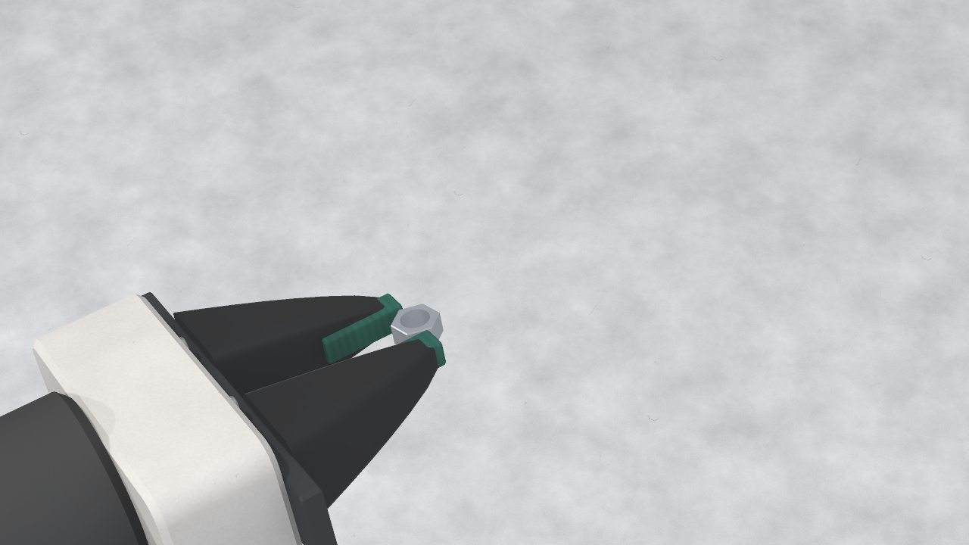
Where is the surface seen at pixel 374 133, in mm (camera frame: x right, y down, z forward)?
(-112, -142, 1917)

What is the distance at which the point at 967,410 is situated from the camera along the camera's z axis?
5.537 ft

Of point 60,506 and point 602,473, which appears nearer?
point 60,506

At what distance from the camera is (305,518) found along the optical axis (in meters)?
0.48

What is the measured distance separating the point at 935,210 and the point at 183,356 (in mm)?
1419

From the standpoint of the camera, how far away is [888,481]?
164.5cm

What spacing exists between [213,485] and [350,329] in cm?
8.6

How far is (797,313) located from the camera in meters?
1.76

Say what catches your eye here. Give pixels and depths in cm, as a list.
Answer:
- nut [415, 322]: 55.2 cm

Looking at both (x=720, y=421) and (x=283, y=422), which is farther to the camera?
(x=720, y=421)

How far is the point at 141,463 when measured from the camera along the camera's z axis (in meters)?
0.48

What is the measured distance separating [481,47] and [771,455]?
22.60 inches

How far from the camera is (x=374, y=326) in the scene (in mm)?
549

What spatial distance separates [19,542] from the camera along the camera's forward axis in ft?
1.56

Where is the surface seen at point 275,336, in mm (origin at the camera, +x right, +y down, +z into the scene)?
(-60, 18, 536)

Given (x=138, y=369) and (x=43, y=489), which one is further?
(x=138, y=369)

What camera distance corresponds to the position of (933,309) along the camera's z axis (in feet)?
5.77

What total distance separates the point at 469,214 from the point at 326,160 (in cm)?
16.3
